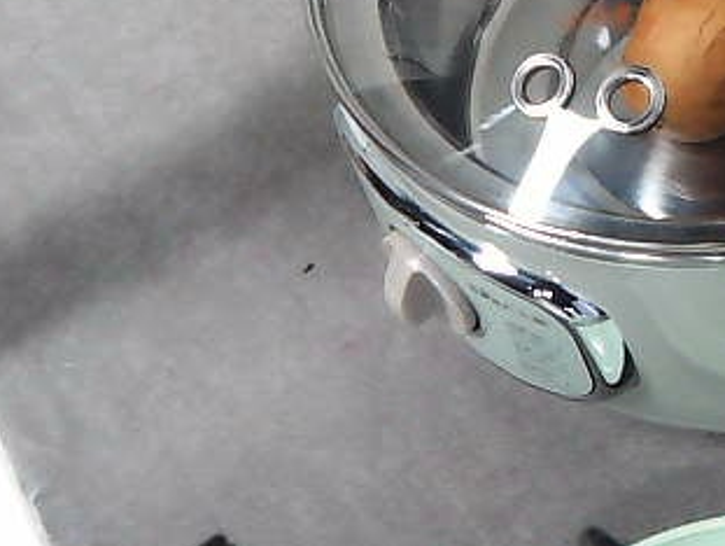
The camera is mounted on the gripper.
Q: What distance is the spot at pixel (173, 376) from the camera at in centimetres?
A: 44.2 cm
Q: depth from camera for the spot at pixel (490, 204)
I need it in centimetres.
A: 27.0 cm
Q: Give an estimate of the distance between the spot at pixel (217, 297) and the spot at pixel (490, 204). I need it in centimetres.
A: 20.7 cm
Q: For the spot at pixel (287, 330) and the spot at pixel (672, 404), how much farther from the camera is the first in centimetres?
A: 12.4 cm
